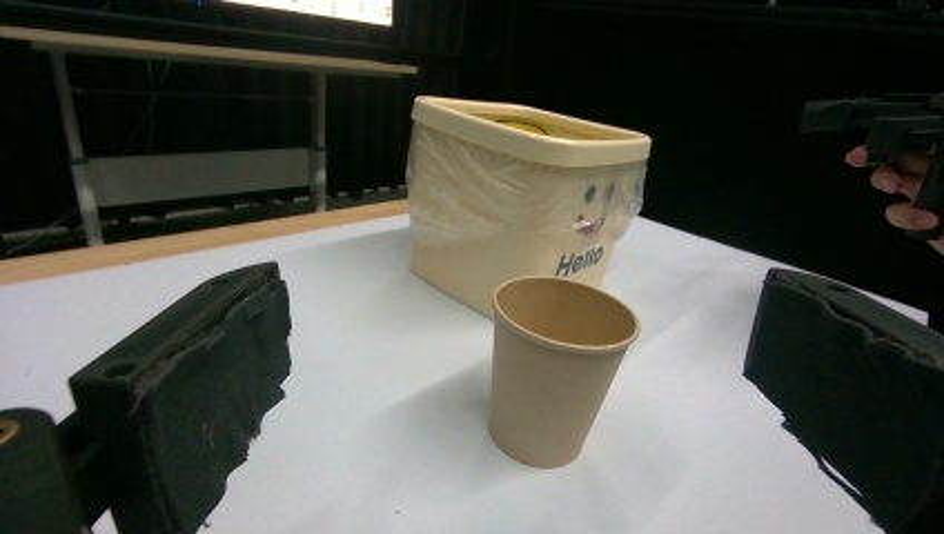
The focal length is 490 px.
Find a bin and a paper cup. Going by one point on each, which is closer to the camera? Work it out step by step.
Bin: pixel (524, 205), depth ~ 33.6 cm
Paper cup: pixel (562, 379), depth ~ 22.0 cm
Comparison: 22.0 < 33.6
Closer to the camera: paper cup
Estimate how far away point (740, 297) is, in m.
0.492
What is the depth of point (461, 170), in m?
0.360
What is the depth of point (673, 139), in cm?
104.4
